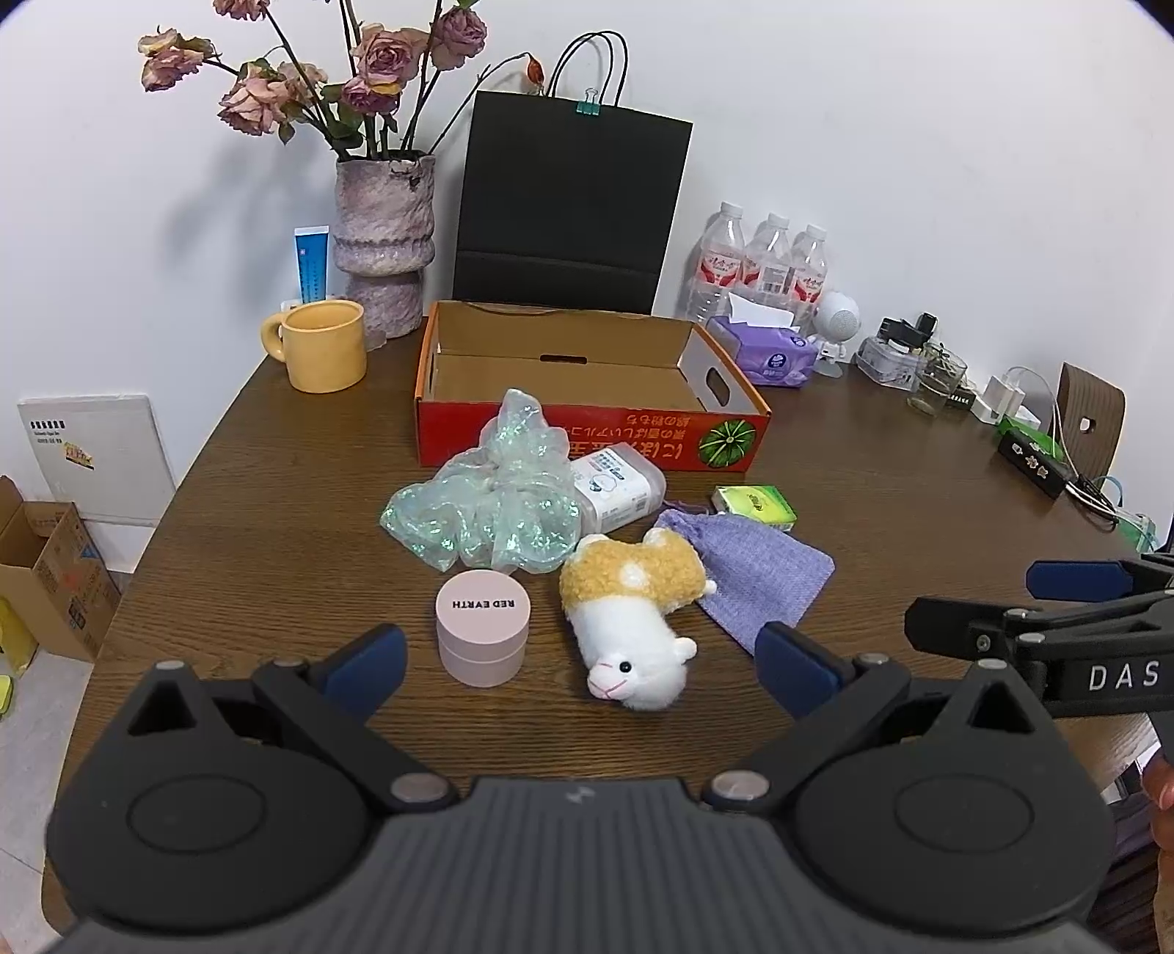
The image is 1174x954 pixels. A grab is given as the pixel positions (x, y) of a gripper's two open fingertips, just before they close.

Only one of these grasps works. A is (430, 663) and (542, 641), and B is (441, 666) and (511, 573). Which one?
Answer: A

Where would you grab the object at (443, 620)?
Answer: [[421, 632], [543, 637]]

